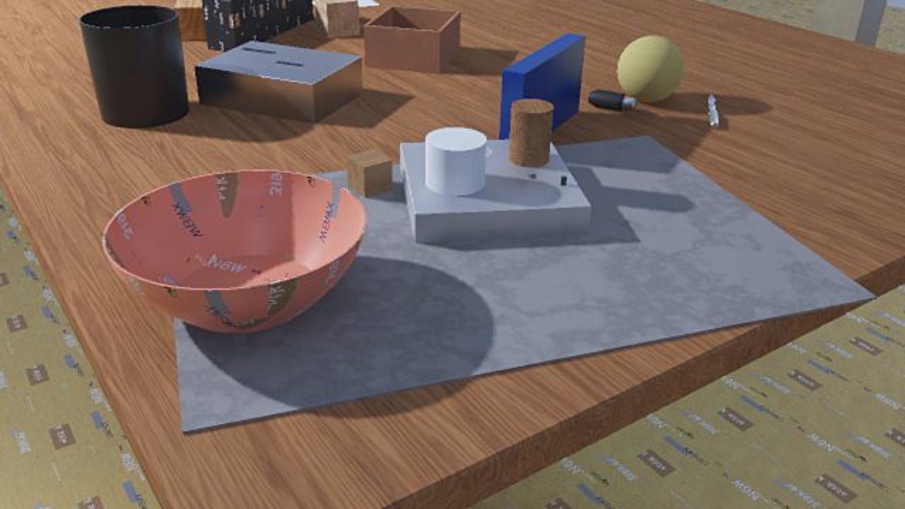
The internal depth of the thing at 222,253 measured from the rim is 2 inches.
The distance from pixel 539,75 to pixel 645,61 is 6 inches.
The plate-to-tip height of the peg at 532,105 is 2 inches.
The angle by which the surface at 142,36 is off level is 90 degrees.
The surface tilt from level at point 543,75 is 90 degrees.
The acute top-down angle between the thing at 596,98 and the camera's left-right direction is 27 degrees.
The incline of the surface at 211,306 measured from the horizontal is 66 degrees.
